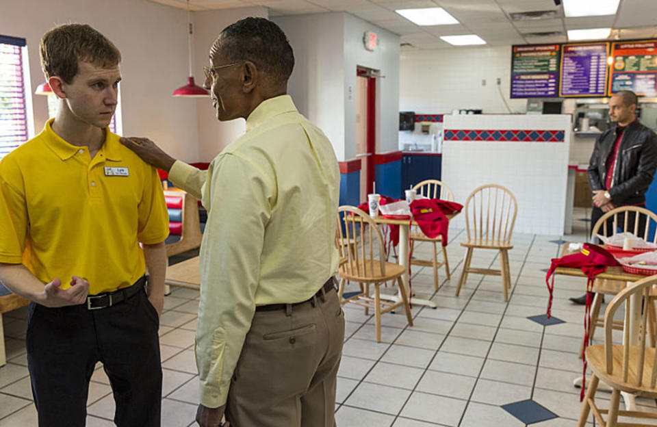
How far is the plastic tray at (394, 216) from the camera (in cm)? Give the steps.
Endpoints: (382, 216), (411, 217)
Real span ≈ 21.6 cm
Apparent span = √((411 - 382)² + (217 - 216)²) = 29 px
Focal length ≈ 570 px
Depth = focal length × real span / apparent span = 570 × 21.6 / 29 = 424.6 cm
